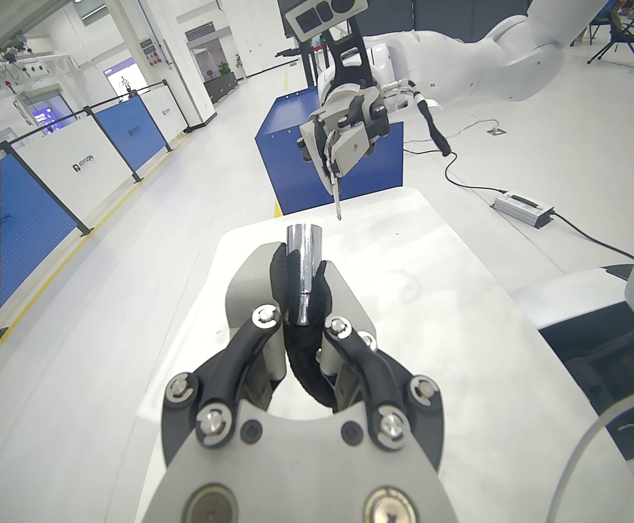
Please tell me the depth of the chrome cylinder at <304, 268> as seen from the camera. 0.118 metres
Please tell me the depth of the point at <208, 168> as seen from the camera. 3.309 metres
Please tell me the depth of the point at <558, 235> as seen from the camera. 1.118 metres
Please tell me the depth of the point at <537, 468> as seen from the camera. 0.221 metres
Please tell me the depth of the point at <452, 54> as seen from the camera. 0.268 metres
Please tell me the depth of the point at <474, 420> as seen from the camera. 0.271 metres
How far is the point at <377, 213> from where the picture was taken? 0.622 metres
